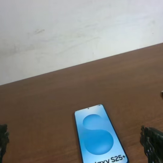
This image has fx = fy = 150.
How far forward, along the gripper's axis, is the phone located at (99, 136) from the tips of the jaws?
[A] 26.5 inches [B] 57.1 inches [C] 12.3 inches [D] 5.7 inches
D
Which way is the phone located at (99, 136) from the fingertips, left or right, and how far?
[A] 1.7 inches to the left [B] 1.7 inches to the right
B
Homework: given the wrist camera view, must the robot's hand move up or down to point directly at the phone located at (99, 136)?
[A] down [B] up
A
